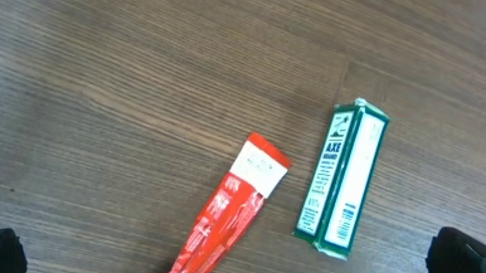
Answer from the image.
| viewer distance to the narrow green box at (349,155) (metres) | 0.260 |
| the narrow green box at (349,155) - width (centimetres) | 3.5 |
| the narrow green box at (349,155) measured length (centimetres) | 9.8 |
